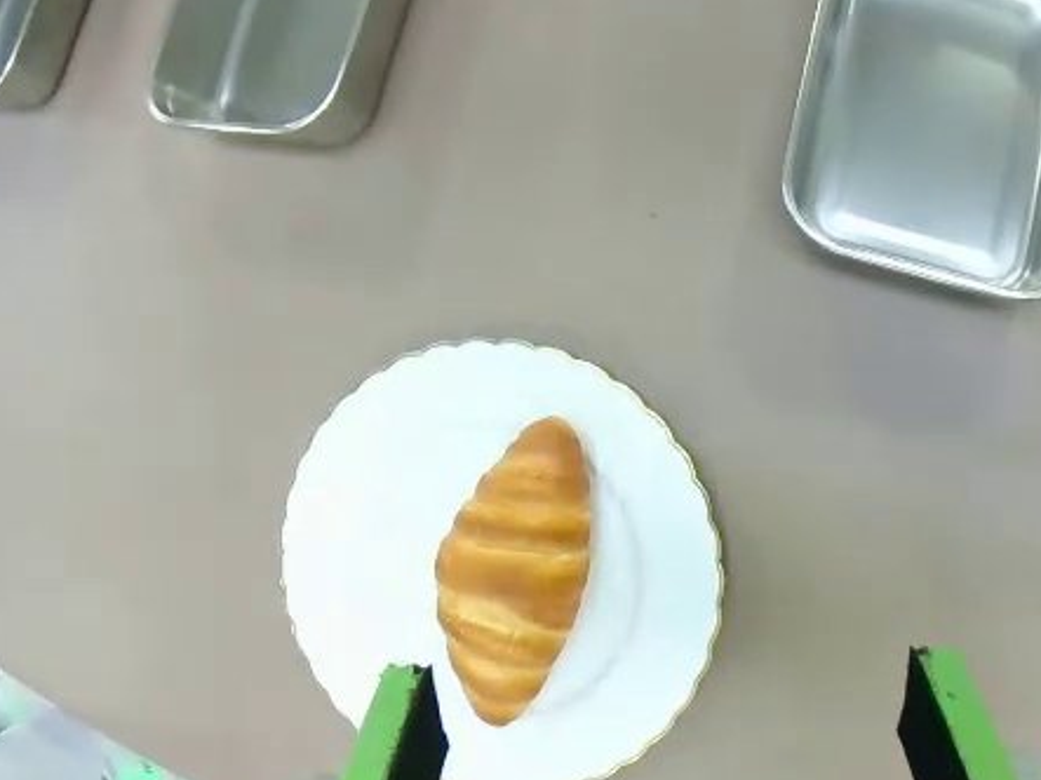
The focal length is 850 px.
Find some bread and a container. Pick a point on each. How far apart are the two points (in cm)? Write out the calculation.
Bread: at (513, 569), depth ≈ 36.3 cm
Container: at (952, 85), depth ≈ 36.3 cm
Difference across the image ≈ 30.6 cm
Depth difference = 36.3 - 36.3 = 0.0 cm
Total distance = √(difference across the image² + depth difference²) = √(30.6² + 0.0²) = 30.6 cm
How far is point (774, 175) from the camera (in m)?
0.38
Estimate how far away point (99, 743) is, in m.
0.61
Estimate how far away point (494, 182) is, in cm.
40.2
